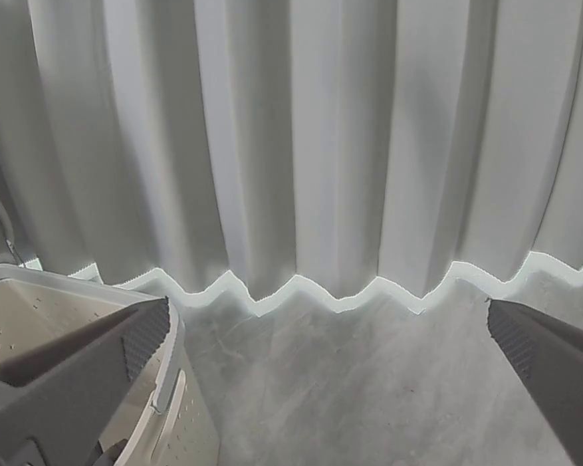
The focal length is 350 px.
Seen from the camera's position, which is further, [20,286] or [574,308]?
[574,308]

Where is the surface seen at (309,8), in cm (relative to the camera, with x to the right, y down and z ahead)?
(2.8, -39.5, 52.8)

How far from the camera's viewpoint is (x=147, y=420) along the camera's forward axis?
0.326 m

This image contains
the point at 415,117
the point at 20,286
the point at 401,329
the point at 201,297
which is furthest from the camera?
the point at 201,297

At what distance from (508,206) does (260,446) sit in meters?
0.727

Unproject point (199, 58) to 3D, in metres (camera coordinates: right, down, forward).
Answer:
(-0.191, -0.339, 0.621)

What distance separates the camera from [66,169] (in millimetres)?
722

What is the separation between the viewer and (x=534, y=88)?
0.557 meters

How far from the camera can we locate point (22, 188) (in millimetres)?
767

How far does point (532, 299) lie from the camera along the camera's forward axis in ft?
2.669

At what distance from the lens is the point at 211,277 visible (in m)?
0.927

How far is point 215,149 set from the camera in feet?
2.383

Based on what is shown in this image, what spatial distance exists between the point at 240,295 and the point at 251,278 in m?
0.108

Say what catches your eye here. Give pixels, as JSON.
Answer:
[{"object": "basket", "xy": [14, 299]}]

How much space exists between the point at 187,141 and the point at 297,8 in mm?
357

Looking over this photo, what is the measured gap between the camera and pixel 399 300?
2.899 ft

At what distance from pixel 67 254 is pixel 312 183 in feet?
2.416

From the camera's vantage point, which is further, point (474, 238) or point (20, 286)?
point (474, 238)
